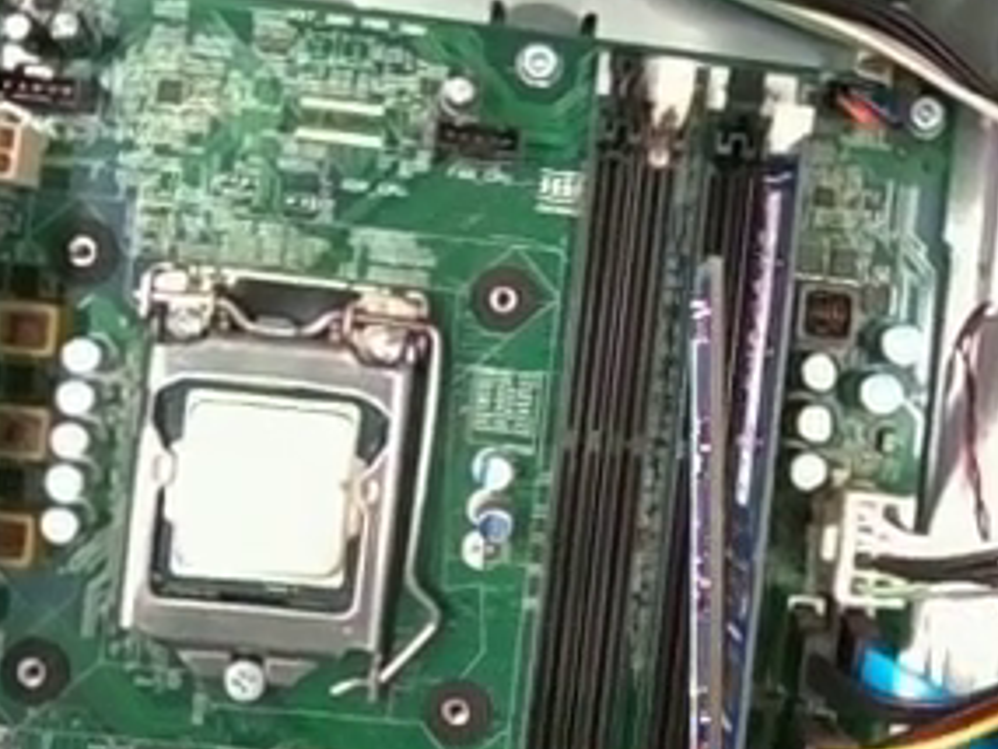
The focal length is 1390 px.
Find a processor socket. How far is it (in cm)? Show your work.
Pixel: (288, 393)
Edge pixels: (269, 673), (299, 282)
Size in pixels = sqrt((299 - 269)**2 + (673 - 282)**2) = 392 px
Actual size ~ 6.9 cm
Distance = focal length * actual size / size in pixels = 1390 * 6.9 / 392 = 24.5 cm
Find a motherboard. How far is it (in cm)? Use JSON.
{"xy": [131, 572], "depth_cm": 24.1}
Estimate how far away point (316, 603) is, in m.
0.244
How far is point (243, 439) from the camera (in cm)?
24.3
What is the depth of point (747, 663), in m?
0.246
